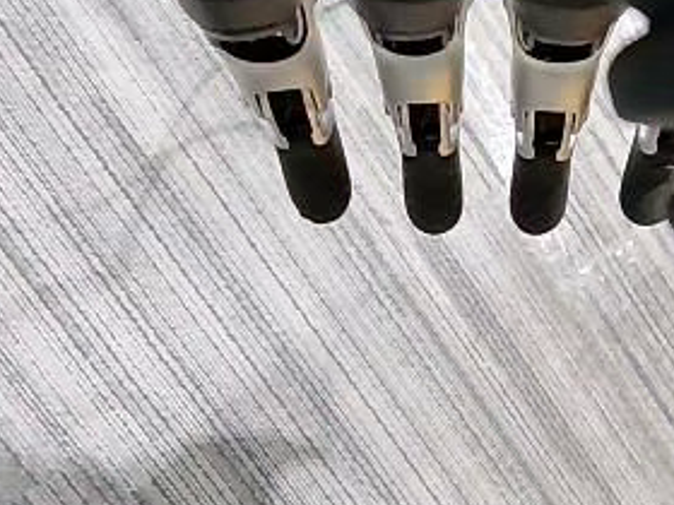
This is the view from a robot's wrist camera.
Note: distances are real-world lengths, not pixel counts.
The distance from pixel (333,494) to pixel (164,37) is 41 cm.
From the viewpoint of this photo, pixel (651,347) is 72 cm away.
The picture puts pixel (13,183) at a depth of 61 cm.
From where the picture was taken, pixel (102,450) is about 56 cm away.
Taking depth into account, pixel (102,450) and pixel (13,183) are 21 cm apart.
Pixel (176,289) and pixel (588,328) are 39 cm apart.
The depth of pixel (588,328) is 71 cm.
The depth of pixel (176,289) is 61 cm.
